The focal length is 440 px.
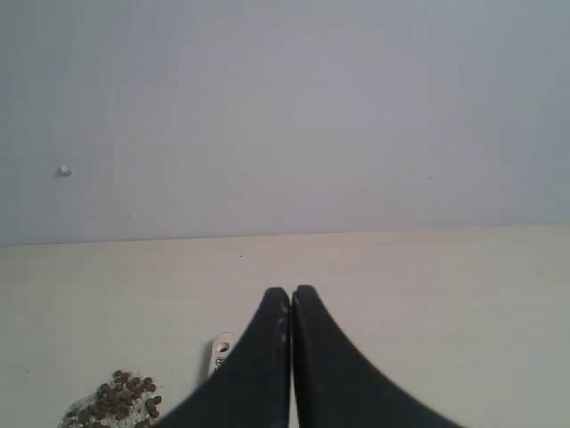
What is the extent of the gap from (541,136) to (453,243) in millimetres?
178

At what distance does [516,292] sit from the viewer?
0.503 m

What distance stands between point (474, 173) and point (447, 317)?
232mm

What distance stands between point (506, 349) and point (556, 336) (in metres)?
0.056

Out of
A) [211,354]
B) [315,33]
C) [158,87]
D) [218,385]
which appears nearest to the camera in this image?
[218,385]

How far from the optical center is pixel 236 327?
489 millimetres

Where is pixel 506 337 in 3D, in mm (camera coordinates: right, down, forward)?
(220, 138, 438)

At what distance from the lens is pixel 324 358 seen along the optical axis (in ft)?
0.270

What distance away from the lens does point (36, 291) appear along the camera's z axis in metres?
0.593

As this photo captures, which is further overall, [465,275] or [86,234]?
[86,234]

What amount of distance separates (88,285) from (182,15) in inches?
14.86

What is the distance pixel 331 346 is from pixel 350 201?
573mm

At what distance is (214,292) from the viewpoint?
1.818ft

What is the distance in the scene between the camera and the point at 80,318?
1.735 ft

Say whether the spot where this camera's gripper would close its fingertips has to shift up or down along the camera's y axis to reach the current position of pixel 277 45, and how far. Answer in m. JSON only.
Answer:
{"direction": "up", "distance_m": 0.231}

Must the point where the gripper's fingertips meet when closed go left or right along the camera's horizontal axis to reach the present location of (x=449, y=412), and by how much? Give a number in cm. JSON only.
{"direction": "right", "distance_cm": 13.5}

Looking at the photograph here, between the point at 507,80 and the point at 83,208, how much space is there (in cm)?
64.5

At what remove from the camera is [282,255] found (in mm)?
621

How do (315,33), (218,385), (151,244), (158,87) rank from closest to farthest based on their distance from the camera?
(218,385) < (315,33) < (158,87) < (151,244)

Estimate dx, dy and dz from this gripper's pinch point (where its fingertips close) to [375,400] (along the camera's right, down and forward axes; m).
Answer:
(0.013, -0.002, -0.052)

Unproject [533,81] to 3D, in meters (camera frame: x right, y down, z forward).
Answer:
(0.311, -0.144, 0.553)

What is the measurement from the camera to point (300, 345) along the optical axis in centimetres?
9.5

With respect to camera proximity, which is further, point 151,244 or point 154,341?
point 151,244

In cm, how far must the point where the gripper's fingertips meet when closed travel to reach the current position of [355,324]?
37.7

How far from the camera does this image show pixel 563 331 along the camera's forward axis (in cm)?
43.9

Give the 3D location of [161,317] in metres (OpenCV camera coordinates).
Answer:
(-0.143, 0.141, 0.518)

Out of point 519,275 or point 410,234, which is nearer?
point 519,275
